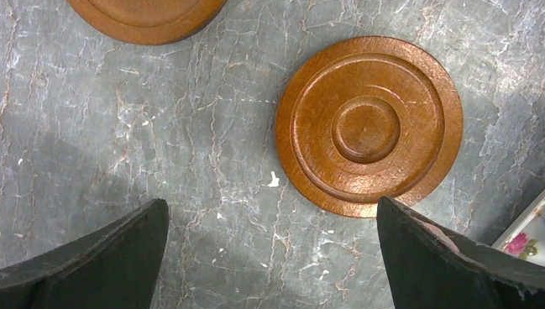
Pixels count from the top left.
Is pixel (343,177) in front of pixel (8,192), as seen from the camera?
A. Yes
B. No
A
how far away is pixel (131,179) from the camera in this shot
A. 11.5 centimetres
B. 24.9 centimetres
B
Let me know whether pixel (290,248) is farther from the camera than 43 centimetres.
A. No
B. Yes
A
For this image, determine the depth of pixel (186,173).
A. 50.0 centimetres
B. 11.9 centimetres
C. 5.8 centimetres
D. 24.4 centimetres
D
